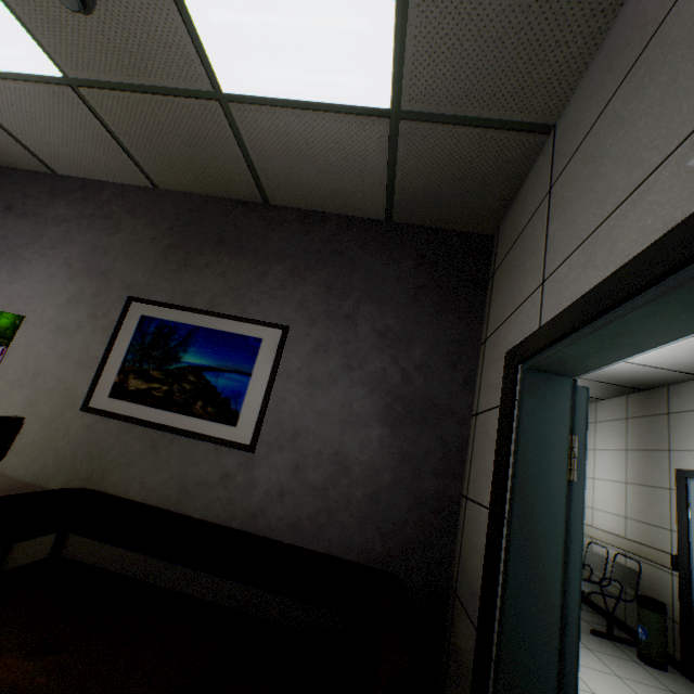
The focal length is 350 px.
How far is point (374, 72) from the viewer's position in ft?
5.47

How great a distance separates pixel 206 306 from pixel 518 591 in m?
2.48

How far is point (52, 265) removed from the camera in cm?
283

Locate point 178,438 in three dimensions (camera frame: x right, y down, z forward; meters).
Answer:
(-1.14, 0.62, 2.35)

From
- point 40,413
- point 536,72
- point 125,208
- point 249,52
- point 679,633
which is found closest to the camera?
point 536,72

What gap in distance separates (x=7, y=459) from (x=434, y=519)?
290cm

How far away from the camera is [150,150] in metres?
2.54

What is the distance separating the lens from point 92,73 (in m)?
2.02

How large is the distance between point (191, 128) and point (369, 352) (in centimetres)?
188

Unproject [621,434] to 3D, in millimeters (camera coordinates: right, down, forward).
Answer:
(4366, 1387, 5512)

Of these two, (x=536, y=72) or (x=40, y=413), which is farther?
(x=40, y=413)

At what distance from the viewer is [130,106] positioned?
2.20 meters

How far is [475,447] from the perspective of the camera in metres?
2.03

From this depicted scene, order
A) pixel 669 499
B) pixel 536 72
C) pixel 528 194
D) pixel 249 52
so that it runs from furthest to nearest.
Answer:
pixel 669 499 > pixel 528 194 > pixel 249 52 > pixel 536 72

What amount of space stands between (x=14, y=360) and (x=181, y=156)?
198cm

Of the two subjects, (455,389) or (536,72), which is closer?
(536,72)

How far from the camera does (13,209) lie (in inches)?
119

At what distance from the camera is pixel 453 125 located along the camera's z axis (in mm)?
1837

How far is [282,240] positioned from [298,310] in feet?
2.04

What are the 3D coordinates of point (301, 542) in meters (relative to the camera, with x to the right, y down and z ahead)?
(-0.27, 1.19, 2.11)

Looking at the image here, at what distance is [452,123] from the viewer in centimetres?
184

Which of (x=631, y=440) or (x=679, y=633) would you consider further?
(x=631, y=440)

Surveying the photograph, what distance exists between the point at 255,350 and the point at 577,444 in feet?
6.41
